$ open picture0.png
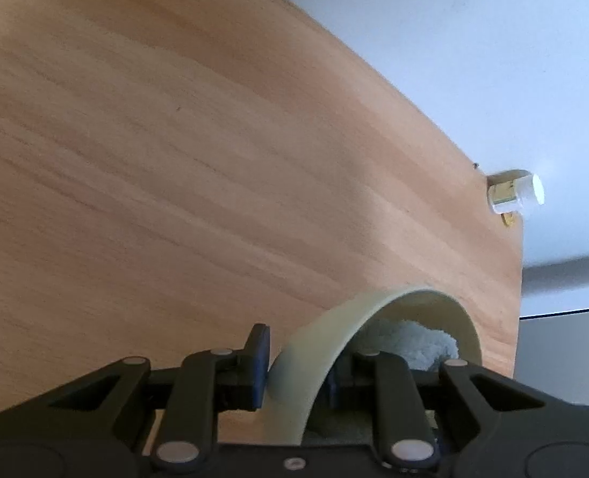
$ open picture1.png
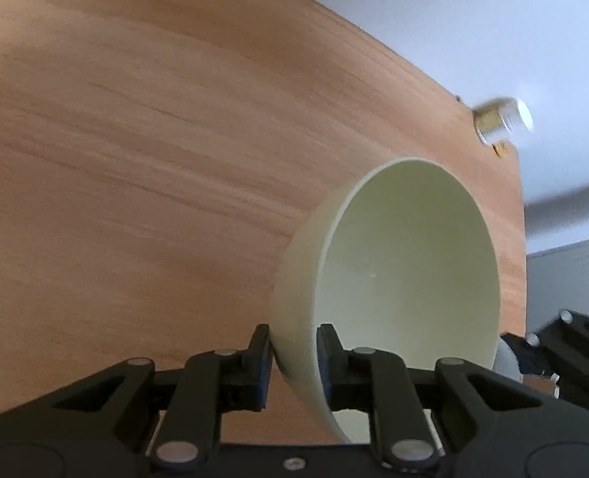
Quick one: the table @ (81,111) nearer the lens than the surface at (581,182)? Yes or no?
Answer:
Yes.
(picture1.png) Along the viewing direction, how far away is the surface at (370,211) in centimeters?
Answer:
The camera is 17.1 cm from the surface at (370,211).
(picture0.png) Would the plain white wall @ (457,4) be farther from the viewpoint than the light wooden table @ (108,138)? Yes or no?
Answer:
Yes.
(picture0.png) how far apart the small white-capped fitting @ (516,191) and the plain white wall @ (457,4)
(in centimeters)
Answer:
~26.1 cm
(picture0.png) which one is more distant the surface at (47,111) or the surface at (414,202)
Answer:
That would be the surface at (414,202).
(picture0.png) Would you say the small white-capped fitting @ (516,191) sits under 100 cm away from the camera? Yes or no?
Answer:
Yes.
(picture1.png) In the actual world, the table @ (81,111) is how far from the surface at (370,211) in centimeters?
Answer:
~20.0 cm
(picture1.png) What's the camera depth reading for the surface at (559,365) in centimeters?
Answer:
Close to 18.6 cm.
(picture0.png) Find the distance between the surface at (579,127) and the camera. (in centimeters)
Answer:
Looks like 35.7 cm.
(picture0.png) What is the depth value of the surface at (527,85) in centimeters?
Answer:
Close to 33.5 cm.
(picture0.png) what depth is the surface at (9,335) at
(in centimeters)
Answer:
The depth is 16.5 cm.
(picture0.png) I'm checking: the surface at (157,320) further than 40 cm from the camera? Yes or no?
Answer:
No.
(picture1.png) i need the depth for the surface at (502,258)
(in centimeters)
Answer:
Approximately 46.8 cm.
